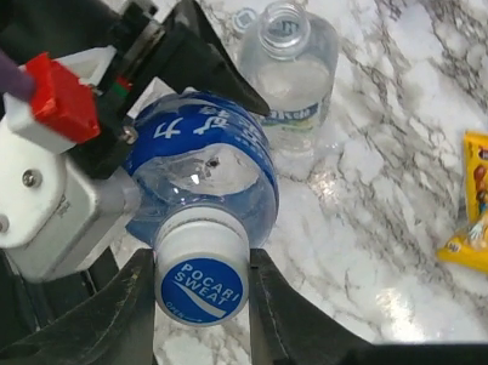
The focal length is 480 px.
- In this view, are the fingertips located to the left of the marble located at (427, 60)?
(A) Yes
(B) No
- (A)
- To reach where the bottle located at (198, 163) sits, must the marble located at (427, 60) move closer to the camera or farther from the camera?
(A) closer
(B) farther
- (A)
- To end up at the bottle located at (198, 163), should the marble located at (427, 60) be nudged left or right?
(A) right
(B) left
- (B)
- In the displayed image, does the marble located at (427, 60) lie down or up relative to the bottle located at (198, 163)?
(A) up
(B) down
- (A)
